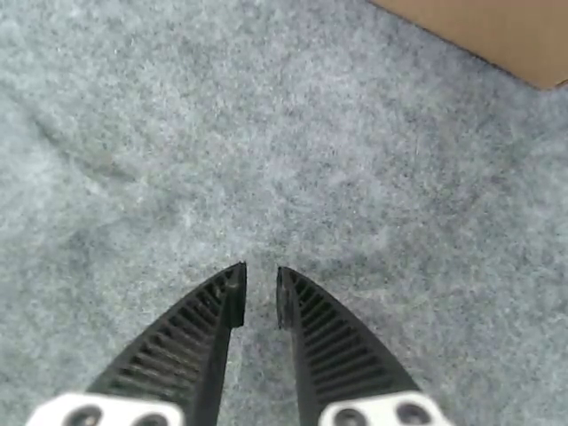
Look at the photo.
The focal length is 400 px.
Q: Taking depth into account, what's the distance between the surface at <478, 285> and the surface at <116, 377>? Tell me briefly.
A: Approximately 13 cm.
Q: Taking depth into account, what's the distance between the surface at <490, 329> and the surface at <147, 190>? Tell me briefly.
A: Approximately 14 cm.
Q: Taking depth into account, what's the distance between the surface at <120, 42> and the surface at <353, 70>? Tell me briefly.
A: Approximately 9 cm.
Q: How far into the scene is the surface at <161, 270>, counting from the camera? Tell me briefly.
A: Depth: 14 cm.
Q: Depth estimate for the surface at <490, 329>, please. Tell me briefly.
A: About 15 cm.
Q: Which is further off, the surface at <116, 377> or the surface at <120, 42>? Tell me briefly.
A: The surface at <120, 42>, it's more distant.
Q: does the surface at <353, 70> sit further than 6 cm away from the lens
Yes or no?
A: Yes
